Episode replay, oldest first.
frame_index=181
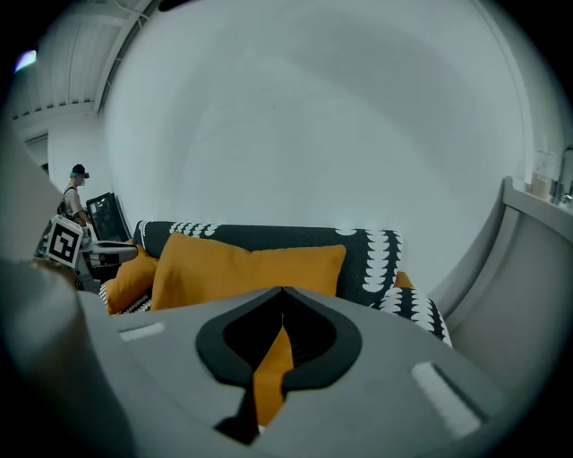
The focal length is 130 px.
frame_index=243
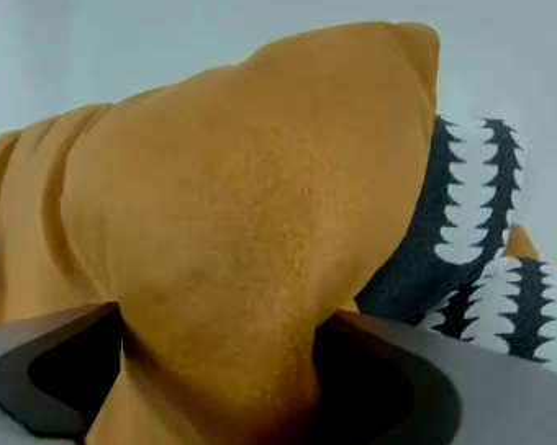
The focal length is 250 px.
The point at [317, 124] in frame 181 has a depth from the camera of 0.246 m.
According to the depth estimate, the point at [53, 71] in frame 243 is 0.345 m from the camera.
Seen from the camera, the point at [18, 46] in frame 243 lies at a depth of 0.308 m.
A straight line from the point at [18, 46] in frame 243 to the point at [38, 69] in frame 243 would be 0.110 m long.
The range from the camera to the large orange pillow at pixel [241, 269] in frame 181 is 0.270 m.
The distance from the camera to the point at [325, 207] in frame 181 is 0.316 m.
